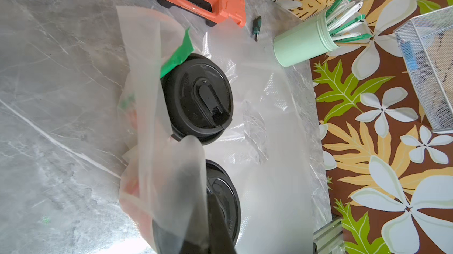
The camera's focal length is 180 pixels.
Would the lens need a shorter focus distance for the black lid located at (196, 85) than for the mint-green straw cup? yes
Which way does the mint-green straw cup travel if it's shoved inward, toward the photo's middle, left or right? left
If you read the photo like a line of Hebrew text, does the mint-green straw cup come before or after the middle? before
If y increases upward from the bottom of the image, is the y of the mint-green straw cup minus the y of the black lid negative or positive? positive
